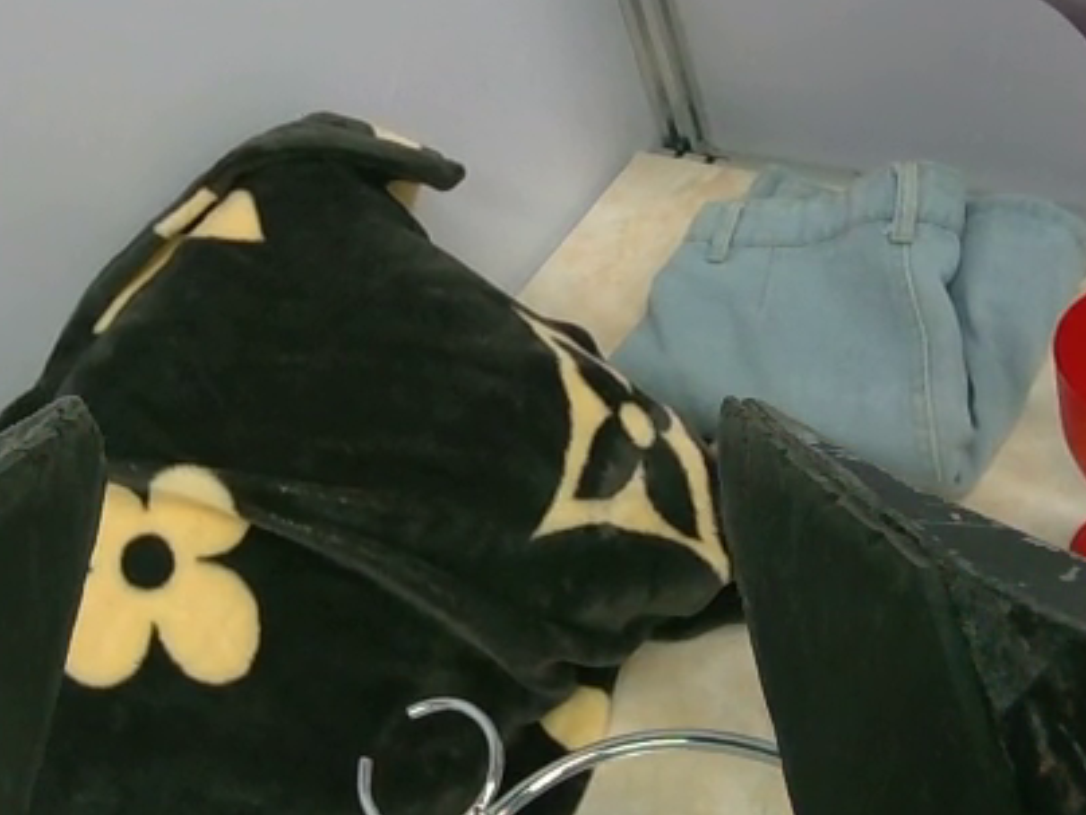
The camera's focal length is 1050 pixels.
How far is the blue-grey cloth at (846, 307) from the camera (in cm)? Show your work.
Actual span ≈ 23.0 cm
Endpoints: (678, 250), (1037, 373)
Apparent span = √((1037 - 678)² + (373 - 250)²) = 379 px
Depth = focal length × actual span / apparent span = 1050 × 23.0 / 379 = 63.7 cm
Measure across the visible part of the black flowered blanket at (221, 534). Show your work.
Actual span ≈ 30.6 cm
Endpoints: (48, 364), (477, 787)
Apparent span = √((477 - 48)² + (787 - 364)²) = 602 px
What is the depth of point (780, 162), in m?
0.862
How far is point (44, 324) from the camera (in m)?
0.574
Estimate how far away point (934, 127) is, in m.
0.751
